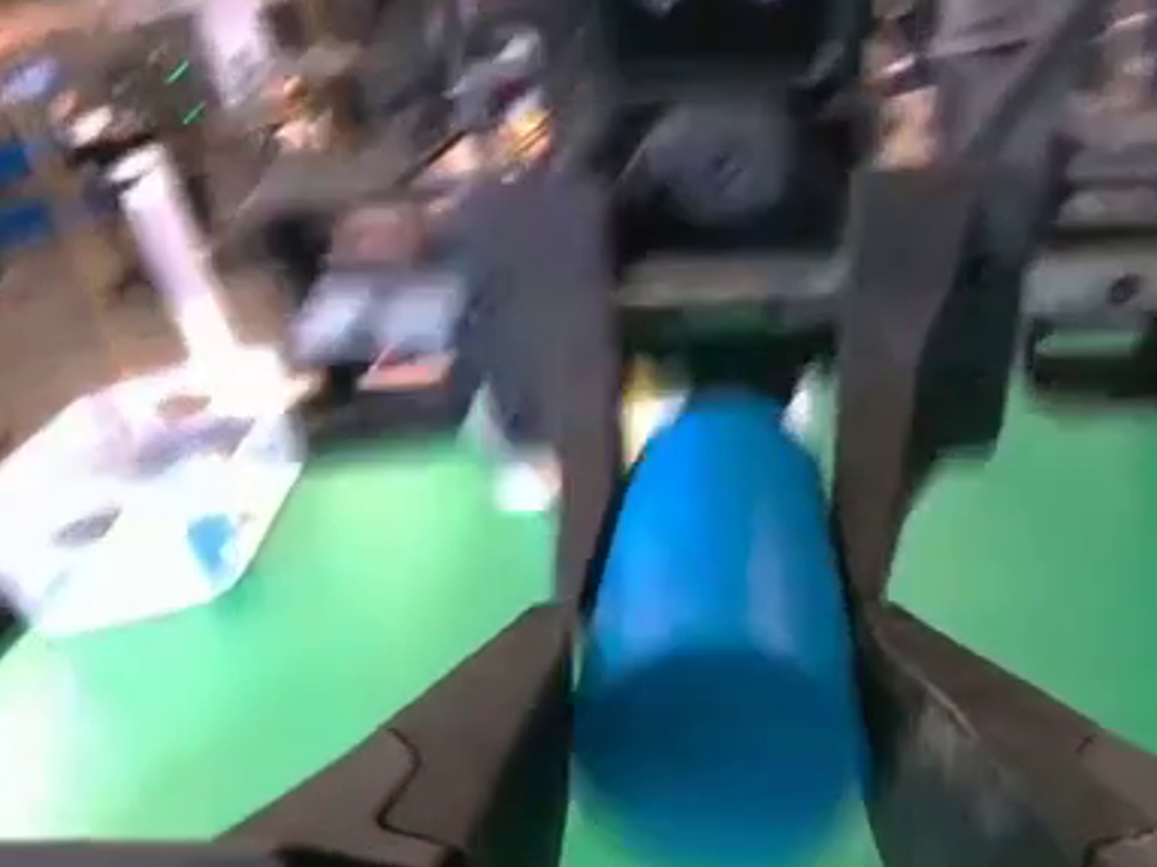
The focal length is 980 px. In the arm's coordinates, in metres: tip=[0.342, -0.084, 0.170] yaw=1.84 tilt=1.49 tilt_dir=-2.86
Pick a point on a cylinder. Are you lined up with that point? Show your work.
Cylinder: at (696, 626)
Where the gripper would land if it went straight down: (719, 654)
Gap right in the image ≈ -0.001 m
Gap up in the image ≈ -0.016 m (measured in the arm's xy plane; from this camera angle, the point appears above the landing spot)
Image right, in the arm's axes = (cos(yaw), sin(yaw)) = (cos(1.84), sin(1.84)) = (-0.266, 0.964)
Image up, in the arm's axes = (-sin(yaw), cos(yaw)) = (-0.964, -0.266)
Move = gap right × image right + gap up × image up = -0.001 × (-0.266, 0.964) + (-0.016) × (-0.964, -0.266) = (0.016, 0.003) m
New position = tip + move = (0.342, -0.084) + (0.016, 0.003) = (0.358, -0.081) m
Distance to move = √(0.016² + 0.003²) = 0.016 m
Lined up (within 0.02 m)? 0.016 < 0.02, so yes
